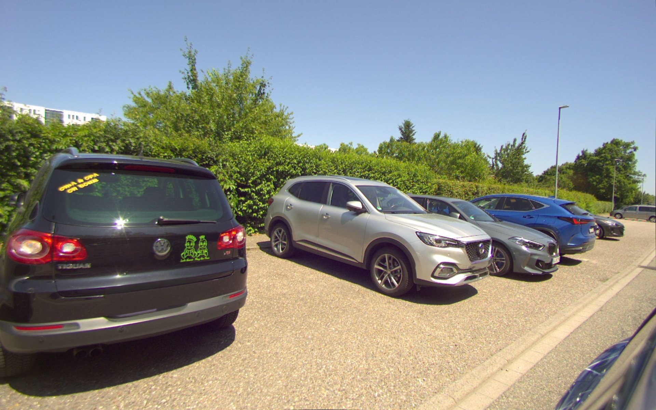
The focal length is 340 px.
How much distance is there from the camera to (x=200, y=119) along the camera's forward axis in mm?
9000

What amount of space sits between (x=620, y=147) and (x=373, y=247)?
86.4 metres

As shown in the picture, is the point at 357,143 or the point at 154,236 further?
the point at 357,143

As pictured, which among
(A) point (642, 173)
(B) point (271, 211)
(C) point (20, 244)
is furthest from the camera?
(A) point (642, 173)

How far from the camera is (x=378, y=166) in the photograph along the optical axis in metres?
11.8

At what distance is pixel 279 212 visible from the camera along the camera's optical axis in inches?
269

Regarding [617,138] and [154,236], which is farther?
[617,138]

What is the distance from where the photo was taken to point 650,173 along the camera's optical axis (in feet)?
216

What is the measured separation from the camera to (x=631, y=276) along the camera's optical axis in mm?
7392

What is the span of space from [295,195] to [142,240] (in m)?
4.53

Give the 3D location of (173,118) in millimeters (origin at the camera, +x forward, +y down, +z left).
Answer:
(10320, -2430, 4572)

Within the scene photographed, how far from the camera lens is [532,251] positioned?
6171mm

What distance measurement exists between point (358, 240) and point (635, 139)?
3554 inches

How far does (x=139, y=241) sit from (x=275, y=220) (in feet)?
15.9

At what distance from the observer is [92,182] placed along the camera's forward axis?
240 centimetres

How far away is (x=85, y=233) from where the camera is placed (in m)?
2.21

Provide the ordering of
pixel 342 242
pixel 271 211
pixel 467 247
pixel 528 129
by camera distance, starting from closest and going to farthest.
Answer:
pixel 467 247 → pixel 342 242 → pixel 271 211 → pixel 528 129

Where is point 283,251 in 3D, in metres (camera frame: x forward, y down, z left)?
(6.75, 0.97, 0.79)

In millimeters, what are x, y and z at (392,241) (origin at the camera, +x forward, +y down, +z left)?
(4848, 556, -980)

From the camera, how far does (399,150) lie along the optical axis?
1997 centimetres

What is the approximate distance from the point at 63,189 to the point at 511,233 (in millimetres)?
6821

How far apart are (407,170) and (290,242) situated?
25.8 feet

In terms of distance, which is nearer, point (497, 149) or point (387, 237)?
point (387, 237)
